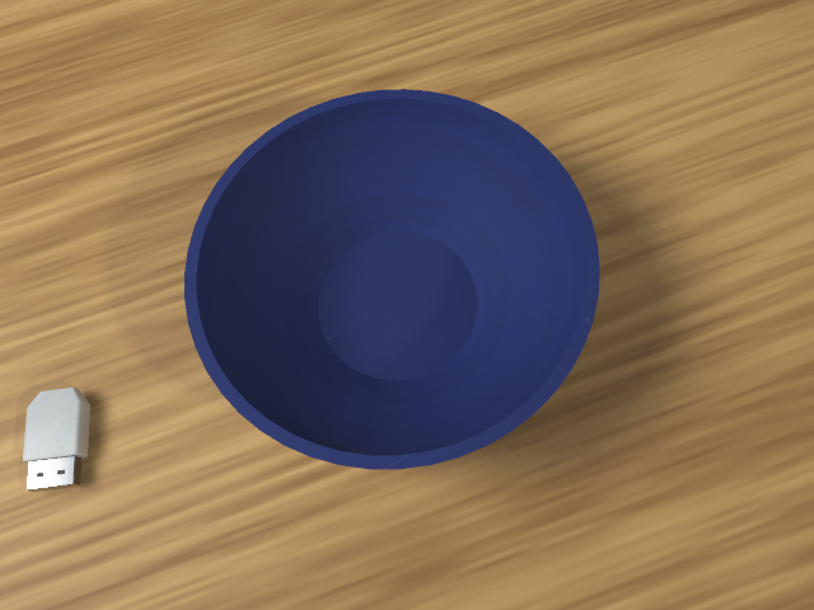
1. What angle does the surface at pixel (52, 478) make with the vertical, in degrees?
90 deg.
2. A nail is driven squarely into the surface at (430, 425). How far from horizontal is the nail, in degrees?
40 deg.
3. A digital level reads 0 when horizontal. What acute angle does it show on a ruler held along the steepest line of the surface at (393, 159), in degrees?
48 deg.
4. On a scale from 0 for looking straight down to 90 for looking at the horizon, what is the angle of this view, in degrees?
22 deg.
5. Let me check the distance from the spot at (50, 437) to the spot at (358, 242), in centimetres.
13.8 cm.
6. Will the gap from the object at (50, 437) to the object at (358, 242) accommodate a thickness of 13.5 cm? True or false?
False.
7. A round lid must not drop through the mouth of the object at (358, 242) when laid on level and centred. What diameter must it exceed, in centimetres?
13.3 cm.
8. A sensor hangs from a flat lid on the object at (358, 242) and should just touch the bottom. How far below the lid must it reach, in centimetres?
4.1 cm.
